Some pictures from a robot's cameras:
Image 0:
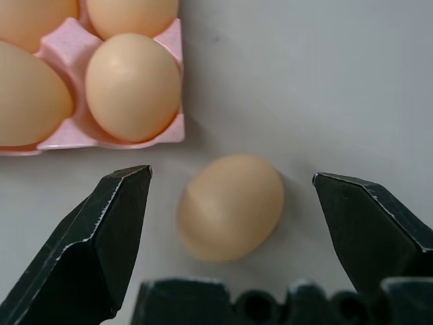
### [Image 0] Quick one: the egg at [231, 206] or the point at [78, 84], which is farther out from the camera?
the point at [78, 84]

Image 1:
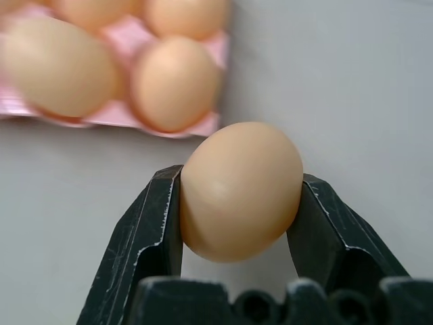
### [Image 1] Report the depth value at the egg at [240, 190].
7.2 cm

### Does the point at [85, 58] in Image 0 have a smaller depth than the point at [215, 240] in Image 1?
no

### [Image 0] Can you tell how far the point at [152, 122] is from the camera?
11.4 cm

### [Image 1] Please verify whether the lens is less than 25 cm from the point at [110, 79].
yes

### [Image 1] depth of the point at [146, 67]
12.5 cm

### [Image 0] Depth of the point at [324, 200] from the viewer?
9.6 cm

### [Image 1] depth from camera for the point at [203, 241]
7.6 cm

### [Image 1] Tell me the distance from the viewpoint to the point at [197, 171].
7.8 cm

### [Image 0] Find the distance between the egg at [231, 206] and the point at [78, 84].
8.6 cm

